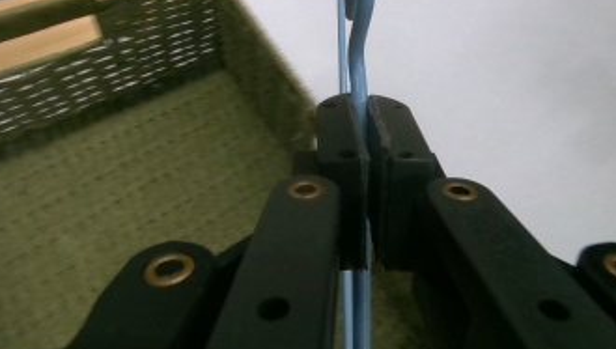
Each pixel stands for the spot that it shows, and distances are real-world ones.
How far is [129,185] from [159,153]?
0.114ft

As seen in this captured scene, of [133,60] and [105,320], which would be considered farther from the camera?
[133,60]

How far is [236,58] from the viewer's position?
1.149 ft

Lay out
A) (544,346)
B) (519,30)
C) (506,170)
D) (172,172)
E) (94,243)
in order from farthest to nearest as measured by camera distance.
1. (519,30)
2. (506,170)
3. (172,172)
4. (94,243)
5. (544,346)

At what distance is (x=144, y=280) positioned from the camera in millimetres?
62

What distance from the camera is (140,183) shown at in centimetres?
33.4

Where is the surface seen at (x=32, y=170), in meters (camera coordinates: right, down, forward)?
(-0.213, -0.003, 0.328)

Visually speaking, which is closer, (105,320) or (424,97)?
(105,320)

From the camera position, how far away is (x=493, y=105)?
42.2 cm

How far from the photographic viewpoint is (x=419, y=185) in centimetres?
8.5

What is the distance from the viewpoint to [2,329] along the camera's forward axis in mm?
286

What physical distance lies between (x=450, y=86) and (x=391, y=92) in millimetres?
70

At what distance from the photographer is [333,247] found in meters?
0.07

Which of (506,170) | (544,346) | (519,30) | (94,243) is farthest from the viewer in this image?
(519,30)

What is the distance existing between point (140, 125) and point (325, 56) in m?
0.19

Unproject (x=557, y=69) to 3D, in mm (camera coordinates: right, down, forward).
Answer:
(296, -124, 457)

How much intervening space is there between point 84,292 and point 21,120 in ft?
0.46

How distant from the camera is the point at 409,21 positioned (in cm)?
45.0

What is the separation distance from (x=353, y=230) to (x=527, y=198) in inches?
14.05

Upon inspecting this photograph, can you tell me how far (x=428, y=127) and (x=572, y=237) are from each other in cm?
17.4

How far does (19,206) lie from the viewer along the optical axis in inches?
12.50

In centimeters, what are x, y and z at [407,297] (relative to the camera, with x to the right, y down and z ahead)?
(7.3, 9.0, 29.2)

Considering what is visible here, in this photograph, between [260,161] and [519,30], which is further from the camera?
[519,30]
